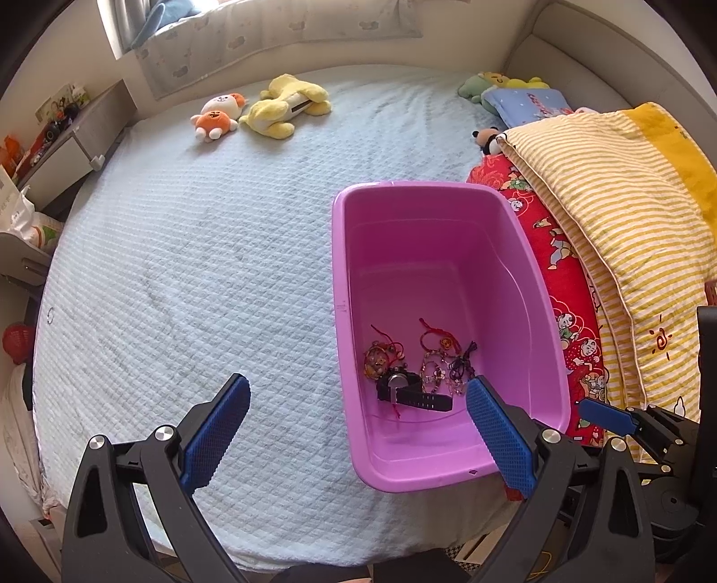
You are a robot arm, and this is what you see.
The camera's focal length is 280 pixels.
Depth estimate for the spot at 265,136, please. 25.1 inches
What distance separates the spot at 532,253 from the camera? 12.0 inches
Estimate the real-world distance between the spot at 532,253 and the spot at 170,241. 27.1 inches
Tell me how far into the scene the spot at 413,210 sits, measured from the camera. 14.8 inches
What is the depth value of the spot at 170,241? 20.0 inches
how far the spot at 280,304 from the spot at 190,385 8.8 inches
